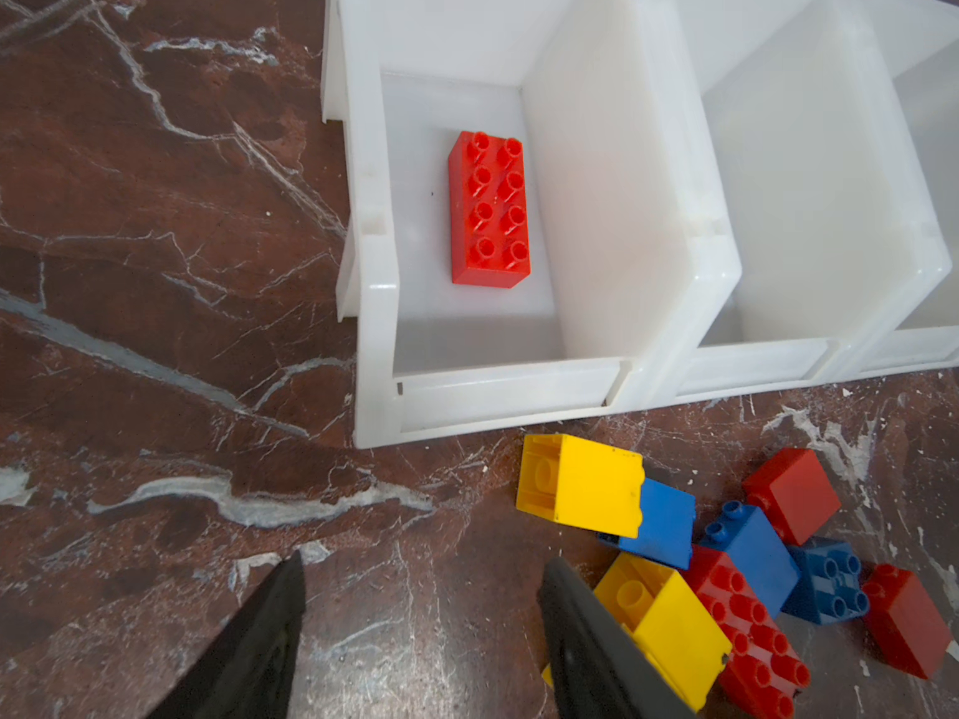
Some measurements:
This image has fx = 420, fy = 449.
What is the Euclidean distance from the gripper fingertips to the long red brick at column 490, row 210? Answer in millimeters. From the fingertips, the distance to the long red brick at column 490, row 210 comes to 145 mm.
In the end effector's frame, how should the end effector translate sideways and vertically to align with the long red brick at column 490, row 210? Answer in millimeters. The sideways and vertical offset from the gripper's axis to the long red brick at column 490, row 210 is 33 mm right and 53 mm up.
